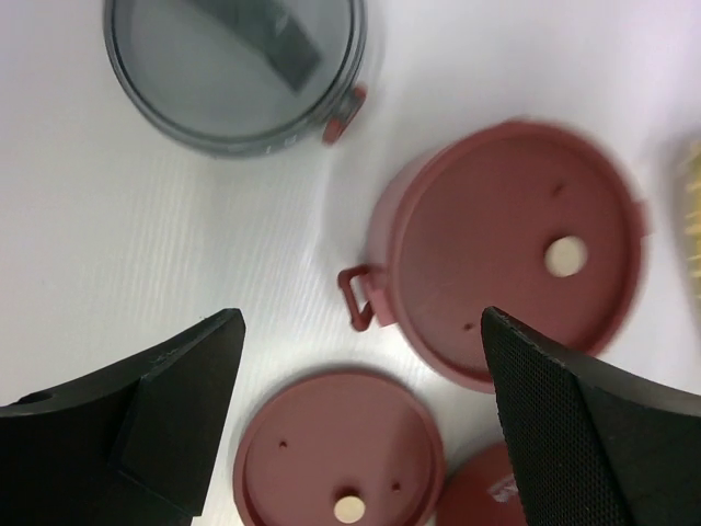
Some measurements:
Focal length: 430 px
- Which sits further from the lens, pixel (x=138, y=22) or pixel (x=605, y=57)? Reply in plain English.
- Of the two, pixel (x=605, y=57) and pixel (x=138, y=22), the farther is pixel (x=605, y=57).
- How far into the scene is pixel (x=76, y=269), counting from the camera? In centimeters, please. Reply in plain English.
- The camera's distance to pixel (x=76, y=269) comes out to 26.2 centimetres.
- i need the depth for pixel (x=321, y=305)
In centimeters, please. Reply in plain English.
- Measured from the camera, pixel (x=321, y=305) is 28.5 centimetres away.
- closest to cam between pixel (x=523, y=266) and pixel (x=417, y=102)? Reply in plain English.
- Between pixel (x=417, y=102) and pixel (x=523, y=266), the nearer to the camera turns out to be pixel (x=523, y=266).
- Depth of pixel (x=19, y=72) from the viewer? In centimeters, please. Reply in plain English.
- The depth at pixel (x=19, y=72) is 24.3 centimetres.
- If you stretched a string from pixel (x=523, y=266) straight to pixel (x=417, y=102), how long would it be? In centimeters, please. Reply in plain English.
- In the real scene, pixel (x=523, y=266) and pixel (x=417, y=102) are separated by 12.5 centimetres, point to point.
